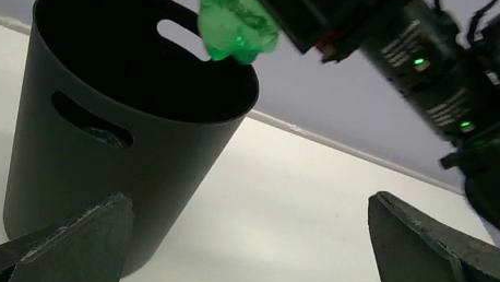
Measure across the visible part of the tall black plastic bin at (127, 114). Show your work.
Physical size ≈ 16.3 cm
Edge pixels: (21, 96), (217, 157)
Size in pixels = √((217 − 21)² + (157 − 96)²) = 205 px
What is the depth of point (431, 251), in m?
0.094
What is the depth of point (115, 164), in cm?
32.6
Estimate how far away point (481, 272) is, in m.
0.076
